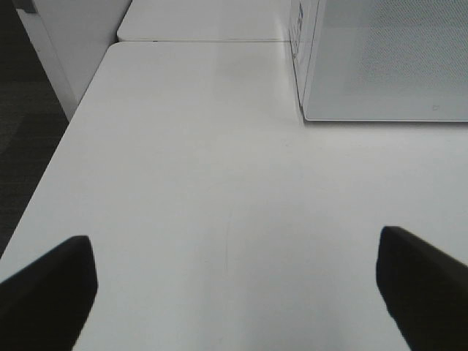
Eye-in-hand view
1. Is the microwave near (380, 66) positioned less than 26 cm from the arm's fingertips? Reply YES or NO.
NO
